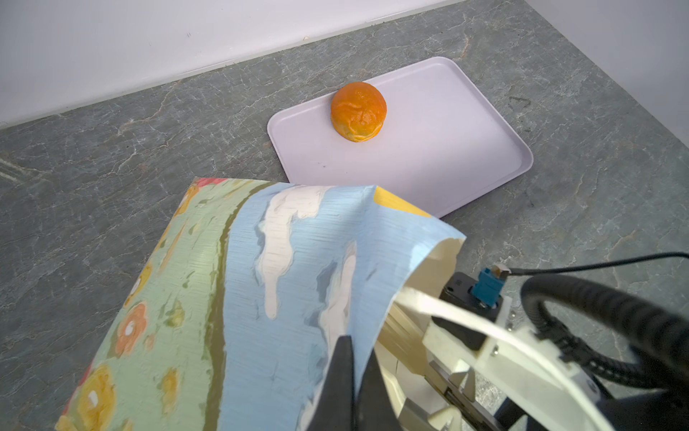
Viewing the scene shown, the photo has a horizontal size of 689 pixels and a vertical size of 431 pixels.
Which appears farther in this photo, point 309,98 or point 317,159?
point 309,98

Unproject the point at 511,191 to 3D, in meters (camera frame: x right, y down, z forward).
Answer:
(0.260, -0.032, 0.388)

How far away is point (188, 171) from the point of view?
0.374m

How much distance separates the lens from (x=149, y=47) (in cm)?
41.4

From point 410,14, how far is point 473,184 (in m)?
0.412

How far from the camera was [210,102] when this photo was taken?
0.426 metres

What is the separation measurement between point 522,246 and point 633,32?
1.604 ft

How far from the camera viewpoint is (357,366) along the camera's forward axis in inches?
2.98

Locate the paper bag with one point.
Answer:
(261, 279)

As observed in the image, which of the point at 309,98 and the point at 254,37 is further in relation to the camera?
the point at 254,37

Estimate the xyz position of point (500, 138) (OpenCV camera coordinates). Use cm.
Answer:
(26.4, -12.1, 42.1)

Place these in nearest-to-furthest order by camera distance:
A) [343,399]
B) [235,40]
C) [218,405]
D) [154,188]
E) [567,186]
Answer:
[343,399] < [218,405] < [154,188] < [567,186] < [235,40]

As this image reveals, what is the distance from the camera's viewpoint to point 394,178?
38.2cm

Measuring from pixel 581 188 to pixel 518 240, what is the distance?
157 millimetres

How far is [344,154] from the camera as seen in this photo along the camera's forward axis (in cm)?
39.4

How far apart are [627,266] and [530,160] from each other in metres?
0.193

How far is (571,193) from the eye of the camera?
0.393m

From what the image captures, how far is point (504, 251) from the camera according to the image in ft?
1.150
